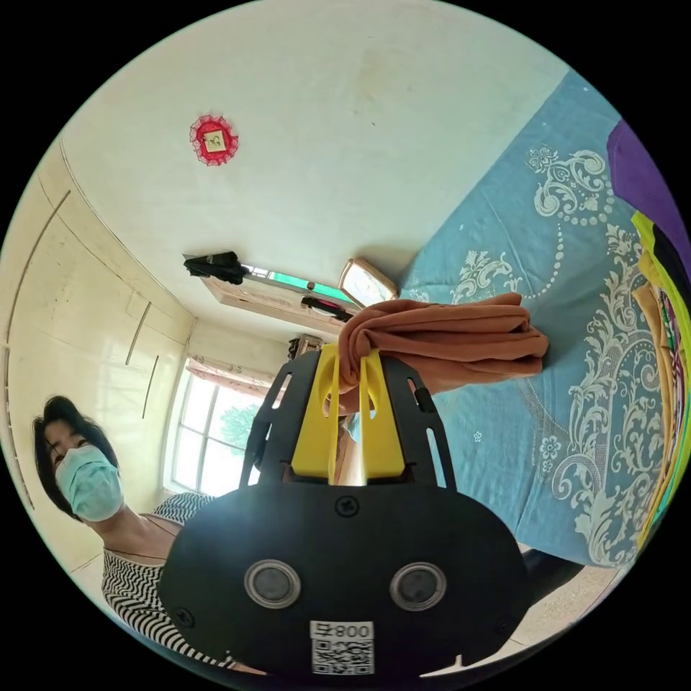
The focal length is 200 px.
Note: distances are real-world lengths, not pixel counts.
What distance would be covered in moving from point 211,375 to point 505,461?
382.2 cm

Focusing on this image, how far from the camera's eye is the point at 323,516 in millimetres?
42

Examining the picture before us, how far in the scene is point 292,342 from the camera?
2.721m

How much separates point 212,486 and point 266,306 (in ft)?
11.793

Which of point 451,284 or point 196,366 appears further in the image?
point 196,366

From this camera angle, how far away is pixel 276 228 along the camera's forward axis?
3.173 feet

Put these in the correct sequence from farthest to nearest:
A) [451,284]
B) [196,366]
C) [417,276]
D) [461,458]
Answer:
[196,366] → [417,276] → [451,284] → [461,458]

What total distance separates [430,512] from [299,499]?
0.120 ft

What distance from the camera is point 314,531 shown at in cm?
3.8

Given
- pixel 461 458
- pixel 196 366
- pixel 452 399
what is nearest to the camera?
pixel 461 458

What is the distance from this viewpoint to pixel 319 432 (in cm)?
7.1

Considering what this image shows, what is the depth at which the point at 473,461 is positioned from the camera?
0.335 meters

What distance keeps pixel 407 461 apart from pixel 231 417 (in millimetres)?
3902

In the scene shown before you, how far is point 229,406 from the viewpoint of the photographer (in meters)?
3.182

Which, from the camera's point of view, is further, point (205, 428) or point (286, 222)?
point (205, 428)

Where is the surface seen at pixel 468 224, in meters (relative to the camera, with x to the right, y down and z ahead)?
(0.409, -0.421, 0.520)

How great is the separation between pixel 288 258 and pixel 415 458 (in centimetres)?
139.8

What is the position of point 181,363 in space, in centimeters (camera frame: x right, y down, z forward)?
(-301.3, 23.8, 296.5)

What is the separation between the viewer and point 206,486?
2832mm

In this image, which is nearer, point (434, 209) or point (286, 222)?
point (434, 209)

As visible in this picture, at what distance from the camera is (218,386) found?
3.196 m

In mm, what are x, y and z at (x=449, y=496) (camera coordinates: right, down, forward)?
(30, 43, 45)

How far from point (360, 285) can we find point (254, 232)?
2.414ft
